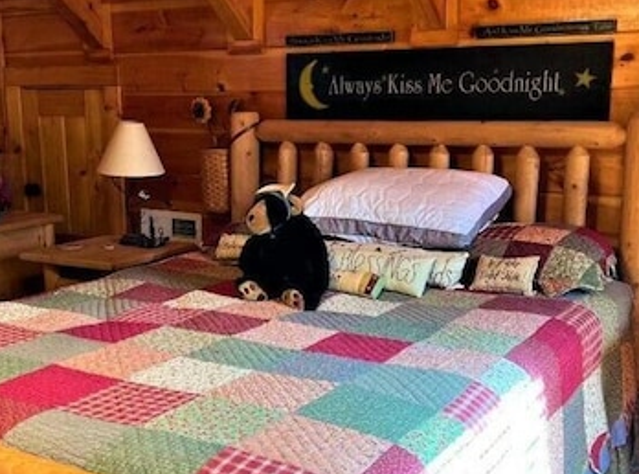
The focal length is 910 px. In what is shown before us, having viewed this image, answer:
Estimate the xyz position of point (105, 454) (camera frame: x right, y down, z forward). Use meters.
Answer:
(-0.33, 0.34, 1.39)

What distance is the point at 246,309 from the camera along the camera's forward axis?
2.39 m

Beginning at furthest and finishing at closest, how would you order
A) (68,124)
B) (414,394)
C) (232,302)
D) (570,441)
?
(68,124), (232,302), (570,441), (414,394)

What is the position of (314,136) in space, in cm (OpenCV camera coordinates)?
(-2, -36, 329)

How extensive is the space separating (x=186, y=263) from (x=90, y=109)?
4.16 feet

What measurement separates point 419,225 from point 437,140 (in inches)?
19.0

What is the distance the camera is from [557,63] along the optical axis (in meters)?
2.92

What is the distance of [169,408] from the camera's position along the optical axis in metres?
1.59

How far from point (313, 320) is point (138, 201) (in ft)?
6.10

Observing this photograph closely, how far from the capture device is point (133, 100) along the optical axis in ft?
12.6

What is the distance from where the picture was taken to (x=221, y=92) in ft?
11.8

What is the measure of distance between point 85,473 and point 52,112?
303 centimetres

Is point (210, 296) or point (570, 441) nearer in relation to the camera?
point (570, 441)

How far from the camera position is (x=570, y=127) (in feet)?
9.40

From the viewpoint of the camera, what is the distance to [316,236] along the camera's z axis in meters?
2.55

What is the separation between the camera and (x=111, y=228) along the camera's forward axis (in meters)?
3.95

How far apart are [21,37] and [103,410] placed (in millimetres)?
2924

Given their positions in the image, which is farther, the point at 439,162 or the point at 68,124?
the point at 68,124

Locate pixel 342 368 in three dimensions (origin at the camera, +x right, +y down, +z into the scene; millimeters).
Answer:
(45, 266, 1848)

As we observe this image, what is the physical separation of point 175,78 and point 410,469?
2.61 m

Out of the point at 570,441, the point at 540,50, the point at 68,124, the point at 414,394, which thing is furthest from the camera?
the point at 68,124

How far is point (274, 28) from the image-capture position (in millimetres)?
3418
